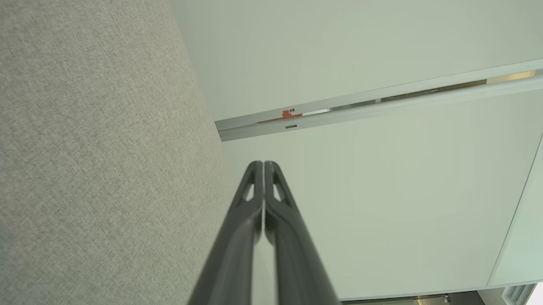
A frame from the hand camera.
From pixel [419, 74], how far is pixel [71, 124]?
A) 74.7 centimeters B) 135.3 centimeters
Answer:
A
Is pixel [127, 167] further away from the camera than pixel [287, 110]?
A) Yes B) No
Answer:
B
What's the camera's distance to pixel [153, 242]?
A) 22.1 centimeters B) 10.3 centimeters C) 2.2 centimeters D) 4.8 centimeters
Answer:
A
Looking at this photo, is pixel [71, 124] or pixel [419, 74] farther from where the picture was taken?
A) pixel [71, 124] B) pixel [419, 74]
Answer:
B
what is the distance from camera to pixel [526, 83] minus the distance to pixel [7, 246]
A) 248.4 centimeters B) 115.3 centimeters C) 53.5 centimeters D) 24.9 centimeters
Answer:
C
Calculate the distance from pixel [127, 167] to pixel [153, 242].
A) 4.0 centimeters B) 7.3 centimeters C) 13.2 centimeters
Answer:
B
